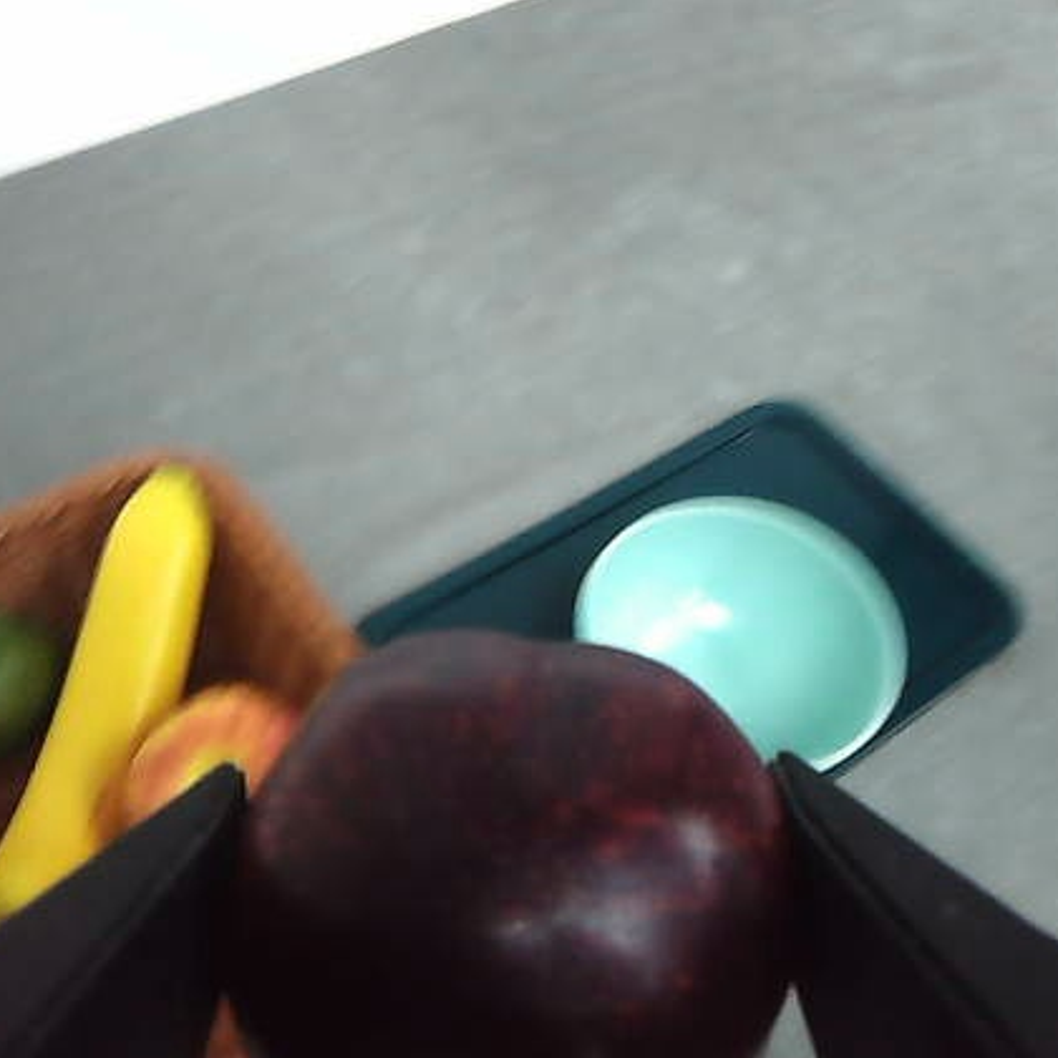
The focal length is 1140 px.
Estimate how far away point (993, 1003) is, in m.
0.076
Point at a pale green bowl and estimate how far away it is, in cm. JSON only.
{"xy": [729, 590], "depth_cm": 50.2}
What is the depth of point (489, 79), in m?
0.740
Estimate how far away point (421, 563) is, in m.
0.519
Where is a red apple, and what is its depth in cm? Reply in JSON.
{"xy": [517, 880], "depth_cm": 9.8}
